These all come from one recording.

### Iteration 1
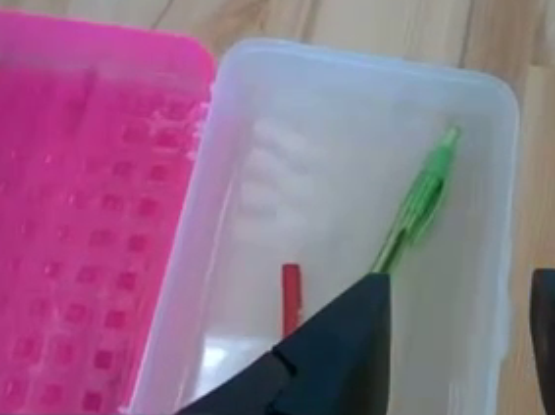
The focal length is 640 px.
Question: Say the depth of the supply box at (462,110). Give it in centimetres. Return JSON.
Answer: {"value_cm": 28.7}

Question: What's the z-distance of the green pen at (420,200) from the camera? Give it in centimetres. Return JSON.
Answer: {"value_cm": 27.8}

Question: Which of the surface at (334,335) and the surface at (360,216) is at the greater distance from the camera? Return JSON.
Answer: {"value": "surface at (360,216)"}


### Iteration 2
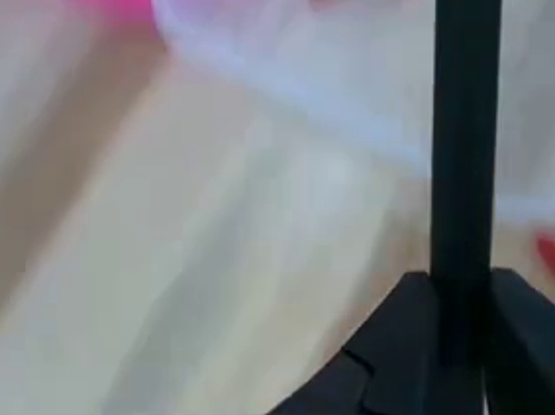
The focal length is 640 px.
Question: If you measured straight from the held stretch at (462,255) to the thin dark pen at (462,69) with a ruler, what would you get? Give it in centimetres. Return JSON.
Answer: {"value_cm": 2.8}

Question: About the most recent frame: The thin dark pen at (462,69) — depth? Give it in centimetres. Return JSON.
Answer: {"value_cm": 8.9}

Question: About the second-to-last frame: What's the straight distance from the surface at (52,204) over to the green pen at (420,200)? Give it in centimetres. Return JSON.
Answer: {"value_cm": 16.7}


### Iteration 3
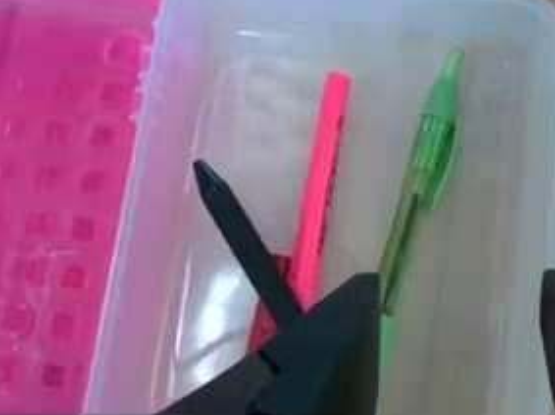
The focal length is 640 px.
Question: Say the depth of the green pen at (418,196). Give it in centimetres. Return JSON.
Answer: {"value_cm": 21.6}

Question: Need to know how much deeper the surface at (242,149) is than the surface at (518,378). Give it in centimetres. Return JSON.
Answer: {"value_cm": 3.2}


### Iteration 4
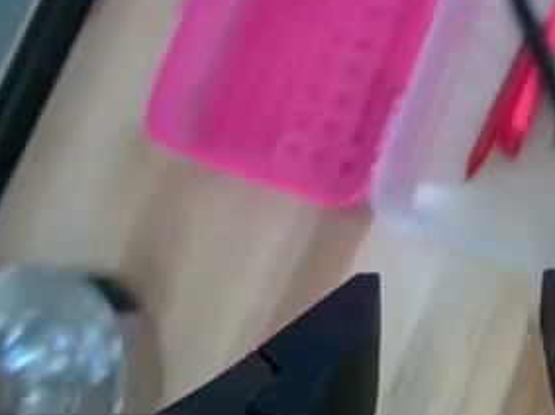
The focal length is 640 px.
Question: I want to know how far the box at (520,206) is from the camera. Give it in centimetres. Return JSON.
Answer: {"value_cm": 29.3}


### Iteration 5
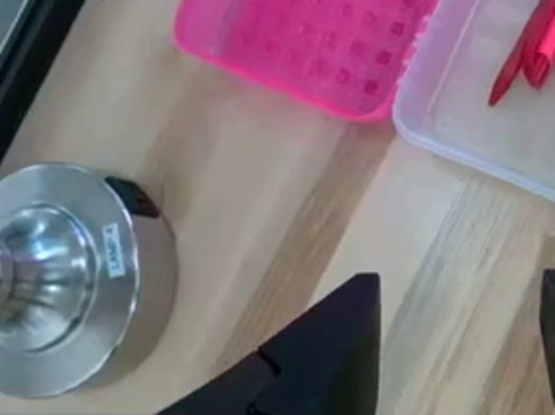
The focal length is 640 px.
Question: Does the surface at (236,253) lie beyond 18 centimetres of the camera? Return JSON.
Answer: {"value": true}

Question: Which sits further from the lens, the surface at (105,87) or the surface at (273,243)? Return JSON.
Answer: {"value": "surface at (105,87)"}

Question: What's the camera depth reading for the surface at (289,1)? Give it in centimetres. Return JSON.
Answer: {"value_cm": 35.7}


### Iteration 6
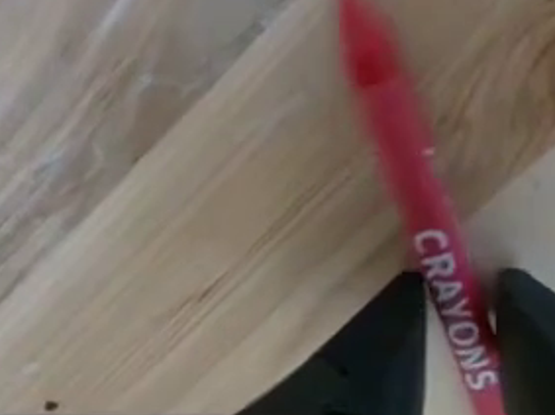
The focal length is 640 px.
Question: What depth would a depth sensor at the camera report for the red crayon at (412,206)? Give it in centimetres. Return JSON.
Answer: {"value_cm": 9.8}

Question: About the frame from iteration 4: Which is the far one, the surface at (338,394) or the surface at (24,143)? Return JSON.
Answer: {"value": "surface at (24,143)"}

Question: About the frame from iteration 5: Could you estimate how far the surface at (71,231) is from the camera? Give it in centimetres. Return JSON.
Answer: {"value_cm": 35.7}

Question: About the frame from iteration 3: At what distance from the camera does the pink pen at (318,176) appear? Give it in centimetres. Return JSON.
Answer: {"value_cm": 22.1}

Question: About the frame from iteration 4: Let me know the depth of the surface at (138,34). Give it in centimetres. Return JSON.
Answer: {"value_cm": 41.0}

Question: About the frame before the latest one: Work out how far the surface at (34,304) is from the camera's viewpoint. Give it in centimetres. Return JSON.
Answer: {"value_cm": 34.7}

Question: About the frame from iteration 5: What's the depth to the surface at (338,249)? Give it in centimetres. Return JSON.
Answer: {"value_cm": 33.1}

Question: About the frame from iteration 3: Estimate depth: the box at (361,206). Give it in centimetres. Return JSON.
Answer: {"value_cm": 22.4}

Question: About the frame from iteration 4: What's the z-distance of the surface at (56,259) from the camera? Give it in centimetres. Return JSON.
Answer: {"value_cm": 40.6}

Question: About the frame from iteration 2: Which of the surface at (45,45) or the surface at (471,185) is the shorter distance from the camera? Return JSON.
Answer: {"value": "surface at (471,185)"}

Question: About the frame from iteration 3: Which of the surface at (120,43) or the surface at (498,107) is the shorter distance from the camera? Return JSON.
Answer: {"value": "surface at (498,107)"}

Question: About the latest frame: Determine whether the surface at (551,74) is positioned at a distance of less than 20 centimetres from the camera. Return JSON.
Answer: {"value": true}

